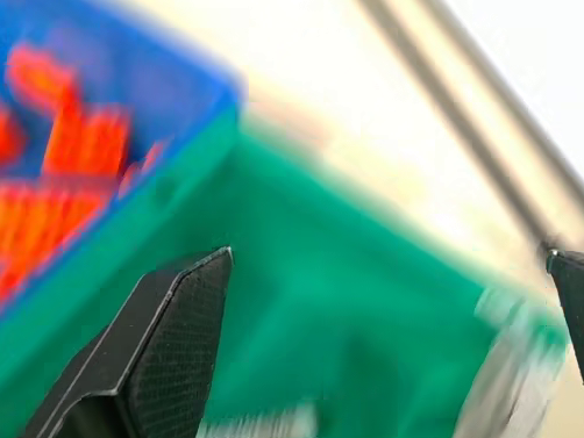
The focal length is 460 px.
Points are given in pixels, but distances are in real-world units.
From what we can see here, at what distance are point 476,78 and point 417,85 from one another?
1.46 inches

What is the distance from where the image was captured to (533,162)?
0.237 m

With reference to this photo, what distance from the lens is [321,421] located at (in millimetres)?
164

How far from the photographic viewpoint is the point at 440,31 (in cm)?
27.3

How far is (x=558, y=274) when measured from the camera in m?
0.094

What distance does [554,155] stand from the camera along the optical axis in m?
0.240

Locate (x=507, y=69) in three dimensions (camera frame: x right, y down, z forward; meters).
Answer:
(0.128, -0.089, 0.267)

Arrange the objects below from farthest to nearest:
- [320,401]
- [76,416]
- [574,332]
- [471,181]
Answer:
[471,181]
[320,401]
[574,332]
[76,416]

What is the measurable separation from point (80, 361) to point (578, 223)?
23.9 centimetres

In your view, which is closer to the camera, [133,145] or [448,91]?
[133,145]

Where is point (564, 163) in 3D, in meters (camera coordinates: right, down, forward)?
(0.147, -0.030, 0.238)

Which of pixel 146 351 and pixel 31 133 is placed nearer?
pixel 146 351

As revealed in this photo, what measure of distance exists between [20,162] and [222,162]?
0.111 metres

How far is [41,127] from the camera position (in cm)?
20.3

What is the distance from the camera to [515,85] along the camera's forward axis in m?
0.262

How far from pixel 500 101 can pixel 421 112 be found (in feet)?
0.160

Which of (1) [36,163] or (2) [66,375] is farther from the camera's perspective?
(1) [36,163]

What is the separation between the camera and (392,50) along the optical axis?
264mm

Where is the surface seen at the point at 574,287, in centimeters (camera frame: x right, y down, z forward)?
(5.7, 1.4, 8.9)

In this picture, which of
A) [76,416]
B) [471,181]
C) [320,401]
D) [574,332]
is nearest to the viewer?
[76,416]

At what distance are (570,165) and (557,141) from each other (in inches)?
0.63

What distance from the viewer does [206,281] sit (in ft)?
0.285

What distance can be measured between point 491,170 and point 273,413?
16.1cm
